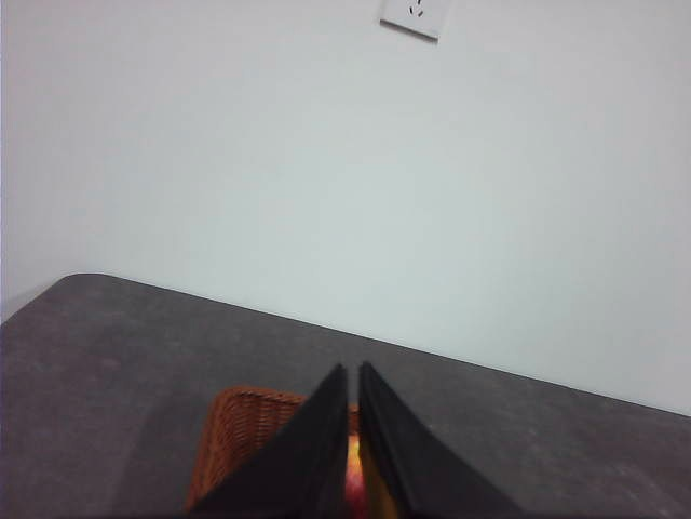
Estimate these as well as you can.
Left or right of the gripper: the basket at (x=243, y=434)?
left

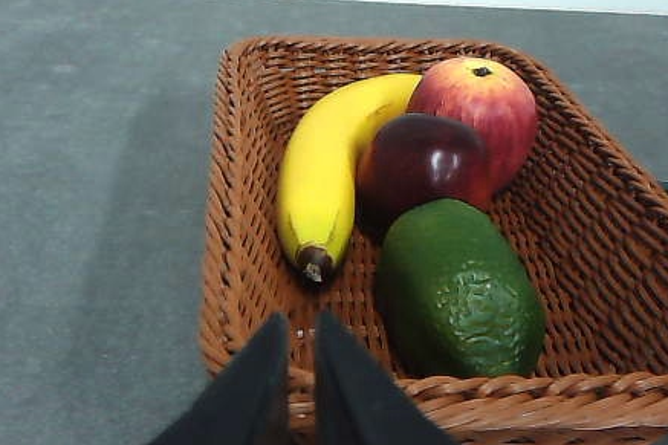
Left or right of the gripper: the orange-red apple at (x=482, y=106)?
right

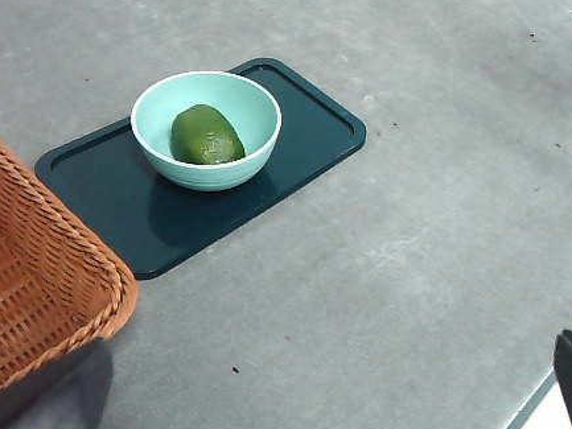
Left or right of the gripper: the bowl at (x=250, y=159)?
left

